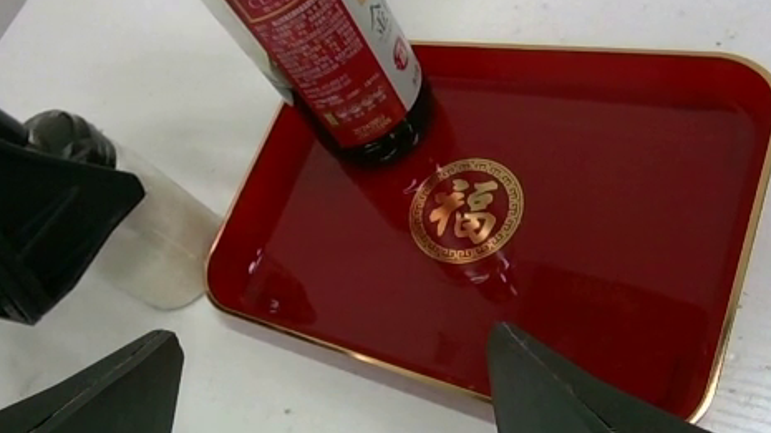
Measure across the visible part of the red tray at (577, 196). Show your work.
Actual span ~ 23.7 cm
Opposite edges: (243, 185), (749, 241)
Span in the image = sqrt((749 - 243)**2 + (241 - 185)**2) = 509 px
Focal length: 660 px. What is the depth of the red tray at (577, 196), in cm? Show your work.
Depth = focal length * actual span / span in the image = 660 * 23.7 / 509 = 30.7 cm
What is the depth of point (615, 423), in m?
0.086
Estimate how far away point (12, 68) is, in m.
0.563
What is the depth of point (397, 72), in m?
0.291
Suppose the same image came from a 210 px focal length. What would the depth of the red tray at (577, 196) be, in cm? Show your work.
Depth = focal length * actual span / span in the image = 210 * 23.7 / 509 = 9.8 cm
